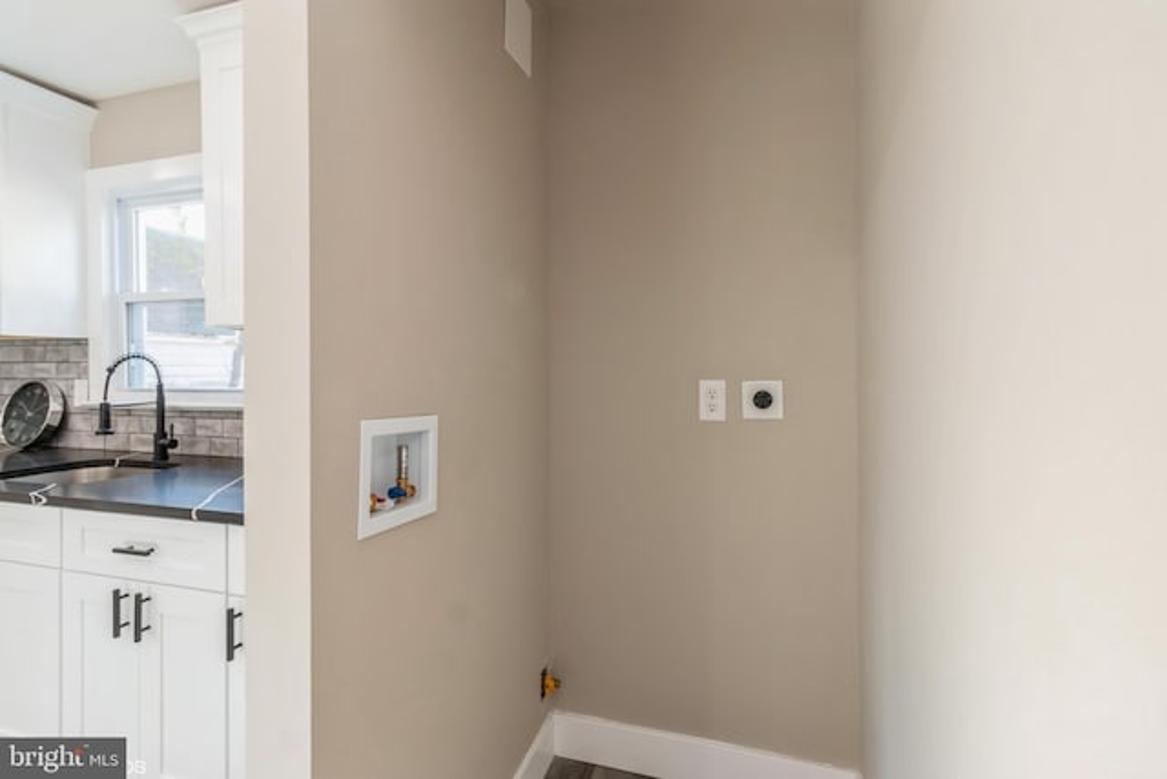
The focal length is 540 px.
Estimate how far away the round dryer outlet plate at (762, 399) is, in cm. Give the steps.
Endpoints: (741, 399), (783, 399)
True size ≈ 13.0 cm
Size in the image = 783 − 741 = 42 px
Distance = focal length × true size ÷ size in the image = 540 × 13.0 ÷ 42 = 167.1 cm
